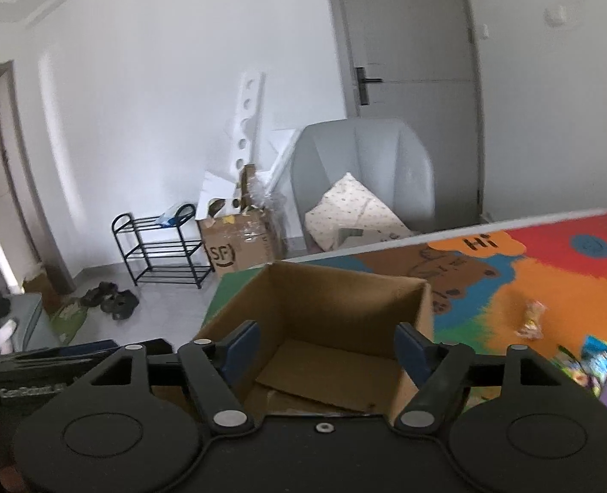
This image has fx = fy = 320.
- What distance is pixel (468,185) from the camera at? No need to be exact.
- about 76 inches
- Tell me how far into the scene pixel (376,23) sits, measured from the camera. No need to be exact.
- about 59 inches
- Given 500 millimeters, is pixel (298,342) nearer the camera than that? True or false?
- true
